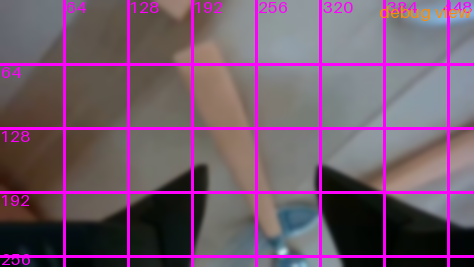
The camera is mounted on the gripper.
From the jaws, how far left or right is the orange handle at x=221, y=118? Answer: The left/right gap between the gripper fingers and the orange handle at x=221, y=118 measures 0.020 m to the left.
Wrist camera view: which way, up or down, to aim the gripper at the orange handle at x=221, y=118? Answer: For the jaws to point directly at the orange handle at x=221, y=118, the camera frame direction is up.
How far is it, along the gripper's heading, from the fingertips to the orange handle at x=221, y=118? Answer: The remaining forward travel before the fingers are even with the orange handle at x=221, y=118 is 0.016 m.
